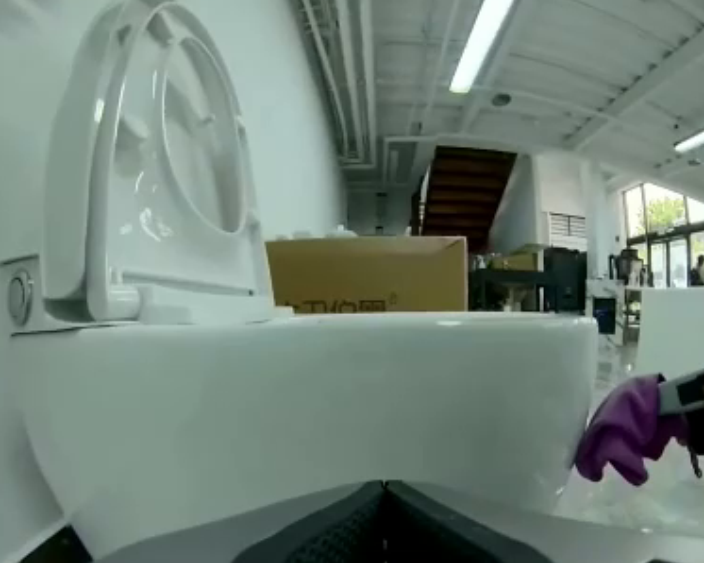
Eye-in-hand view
- purple cloth pixel: column 623, row 427
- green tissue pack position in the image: not in the image
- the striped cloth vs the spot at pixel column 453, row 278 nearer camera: not in the image
